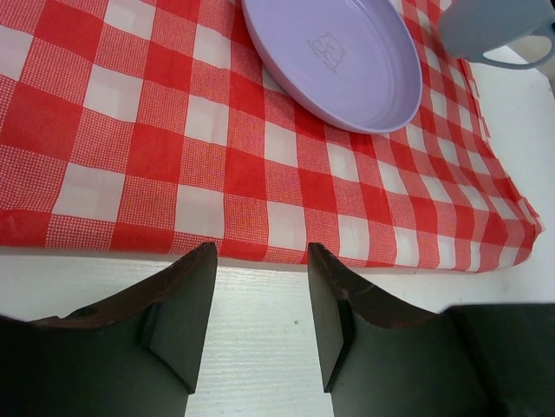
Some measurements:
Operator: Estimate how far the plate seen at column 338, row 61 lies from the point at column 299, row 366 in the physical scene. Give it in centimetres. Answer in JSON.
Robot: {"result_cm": 26.4}
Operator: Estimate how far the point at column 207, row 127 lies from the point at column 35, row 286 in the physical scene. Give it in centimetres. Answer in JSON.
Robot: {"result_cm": 12.9}
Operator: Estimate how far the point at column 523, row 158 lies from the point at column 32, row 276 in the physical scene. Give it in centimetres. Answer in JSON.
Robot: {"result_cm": 59.7}
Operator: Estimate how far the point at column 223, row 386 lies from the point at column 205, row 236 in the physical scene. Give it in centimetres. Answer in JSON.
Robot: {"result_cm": 8.6}
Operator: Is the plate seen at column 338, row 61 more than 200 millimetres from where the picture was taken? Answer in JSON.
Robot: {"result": true}
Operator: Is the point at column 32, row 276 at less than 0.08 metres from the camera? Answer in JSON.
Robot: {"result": false}
